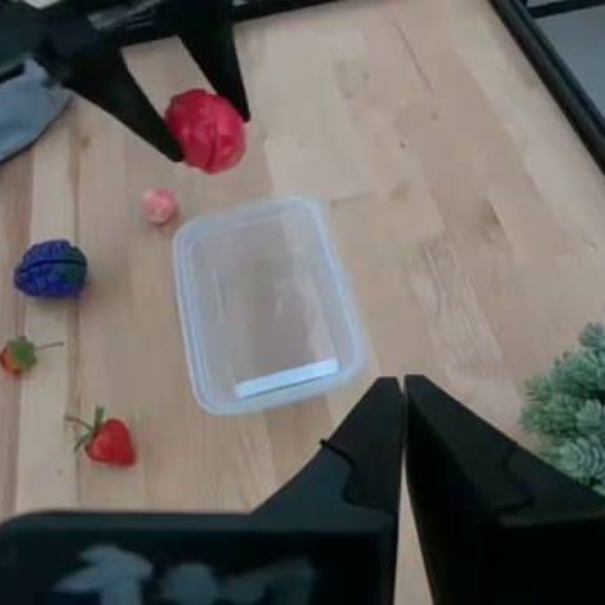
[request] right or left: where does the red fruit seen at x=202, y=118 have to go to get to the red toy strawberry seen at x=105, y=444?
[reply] Left
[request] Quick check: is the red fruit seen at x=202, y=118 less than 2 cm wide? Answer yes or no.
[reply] No
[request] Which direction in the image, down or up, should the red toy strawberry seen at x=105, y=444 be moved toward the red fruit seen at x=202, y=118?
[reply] Up
